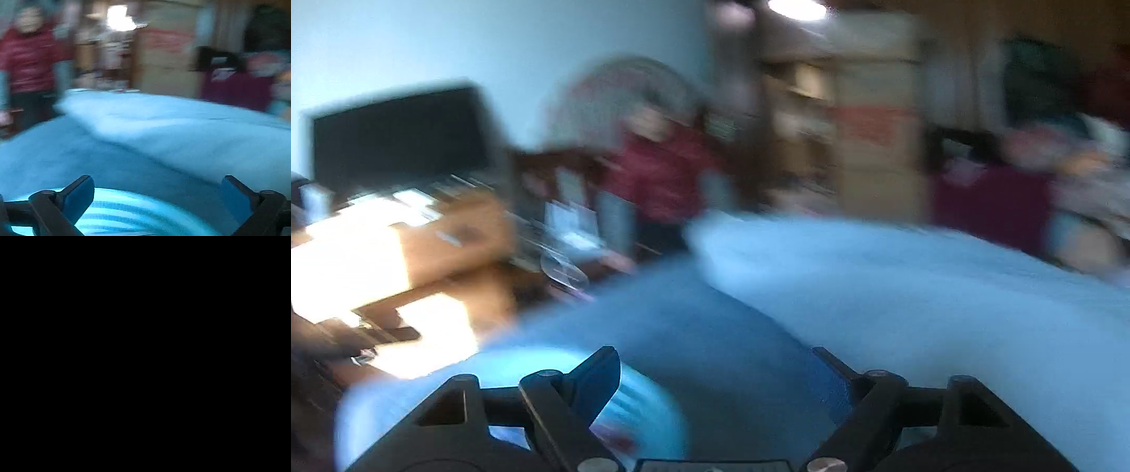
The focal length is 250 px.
I'd like the distance from the camera to the red jacket at pixel (27, 62). In cm, please.

~150.7 cm.

Along the viewing direction, how far away is point (78, 138)? In cm, please.

~97.2 cm.

What distance separates the round light-blue basket at pixel (139, 211) from the camera? In cm, please.

~45.0 cm.

how far is it the folded pale-blue quilt at pixel (219, 130) to the red jacket at pixel (27, 62)
In cm, please.

~133.3 cm.

How far is the blue bed at pixel (93, 155) to the round light-blue basket at pixel (139, 211)? In cm, please.

~43.9 cm.

Where along the depth axis is the blue bed at pixel (93, 155), counting from the camera? In cm, please.

~85.2 cm.

How far does the folded pale-blue quilt at pixel (219, 130) lie from the point of view of this shot? In cm, please.

~76.1 cm.

